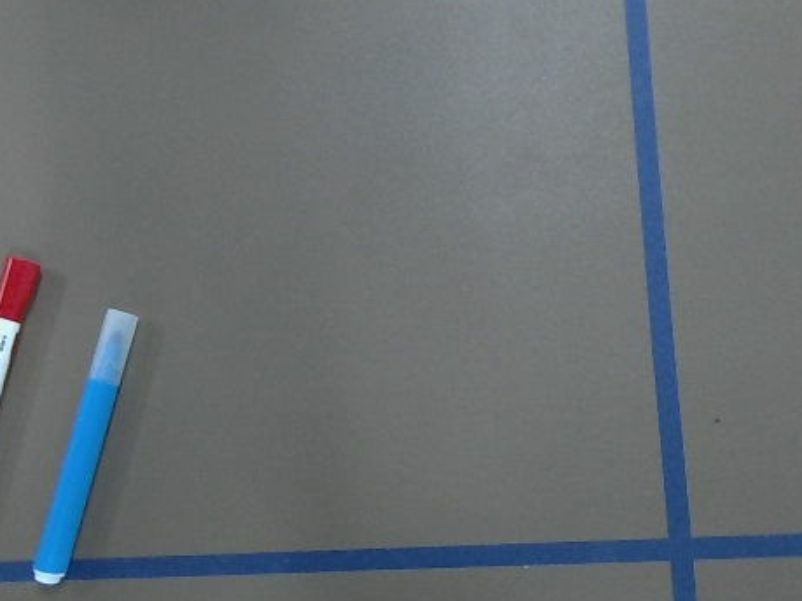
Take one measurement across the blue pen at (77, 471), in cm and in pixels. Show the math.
Real size ≈ 13.1 cm
Edges: (46, 582), (123, 314)
Size in the image = √((123 − 46)² + (582 − 314)²) = 279 px
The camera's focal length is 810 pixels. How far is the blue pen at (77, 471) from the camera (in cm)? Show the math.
Depth = focal length × real size ÷ size in the image = 810 × 13.1 ÷ 279 = 38.0 cm
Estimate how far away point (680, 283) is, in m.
0.376
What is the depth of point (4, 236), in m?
0.409
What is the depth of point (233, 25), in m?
0.410
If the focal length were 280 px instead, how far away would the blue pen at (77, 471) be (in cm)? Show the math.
Depth = focal length × real size ÷ size in the image = 280 × 13.1 ÷ 279 = 13.1 cm
